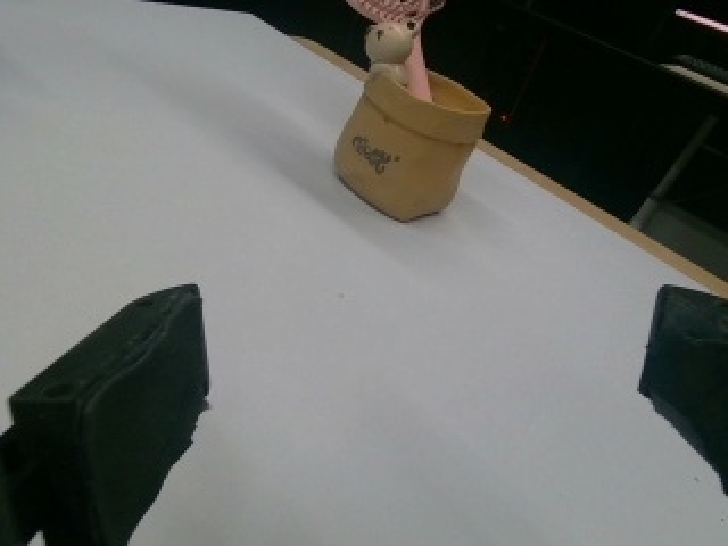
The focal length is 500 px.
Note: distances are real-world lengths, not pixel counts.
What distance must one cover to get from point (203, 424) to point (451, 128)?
204 millimetres

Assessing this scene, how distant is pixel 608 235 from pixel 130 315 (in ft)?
1.33

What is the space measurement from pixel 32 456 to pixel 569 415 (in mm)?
212

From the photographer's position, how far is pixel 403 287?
0.26 m

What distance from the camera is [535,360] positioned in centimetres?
24.4

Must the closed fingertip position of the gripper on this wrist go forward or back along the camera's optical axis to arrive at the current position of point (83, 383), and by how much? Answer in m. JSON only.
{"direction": "back", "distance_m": 0.051}

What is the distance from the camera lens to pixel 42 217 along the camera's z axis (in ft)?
0.74

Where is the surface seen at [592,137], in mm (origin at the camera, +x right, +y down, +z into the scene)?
(769, -455, 1630)

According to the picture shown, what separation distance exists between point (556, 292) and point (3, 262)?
28.2 cm

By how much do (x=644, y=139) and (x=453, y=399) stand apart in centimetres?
160.5

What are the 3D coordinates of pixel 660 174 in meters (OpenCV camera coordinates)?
(0.912, -0.304, 1.479)

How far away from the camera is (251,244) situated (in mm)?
254

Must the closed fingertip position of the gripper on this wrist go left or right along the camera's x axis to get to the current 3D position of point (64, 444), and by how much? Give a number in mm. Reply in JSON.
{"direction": "left", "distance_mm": 48}

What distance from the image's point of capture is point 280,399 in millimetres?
184

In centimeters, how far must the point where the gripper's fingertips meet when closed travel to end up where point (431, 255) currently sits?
18.5

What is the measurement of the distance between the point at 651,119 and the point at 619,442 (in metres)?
1.57

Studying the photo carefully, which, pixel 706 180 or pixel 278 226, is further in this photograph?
pixel 706 180

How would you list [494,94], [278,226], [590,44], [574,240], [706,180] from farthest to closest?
[494,94], [706,180], [590,44], [574,240], [278,226]

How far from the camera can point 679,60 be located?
4.145ft

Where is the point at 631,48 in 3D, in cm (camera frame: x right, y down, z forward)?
(75.9, -63.6, 136.8)

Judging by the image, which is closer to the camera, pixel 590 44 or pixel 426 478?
pixel 426 478

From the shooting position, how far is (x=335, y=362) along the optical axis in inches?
8.08

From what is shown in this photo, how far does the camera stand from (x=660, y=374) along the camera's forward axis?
8.2 centimetres

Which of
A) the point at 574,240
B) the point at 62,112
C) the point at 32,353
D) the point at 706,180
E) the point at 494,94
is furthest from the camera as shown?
the point at 494,94

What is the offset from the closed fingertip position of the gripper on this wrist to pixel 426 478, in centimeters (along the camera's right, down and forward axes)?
(0.9, 6.6, 6.2)

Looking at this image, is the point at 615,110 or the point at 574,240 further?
the point at 615,110

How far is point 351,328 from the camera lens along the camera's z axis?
0.22 metres
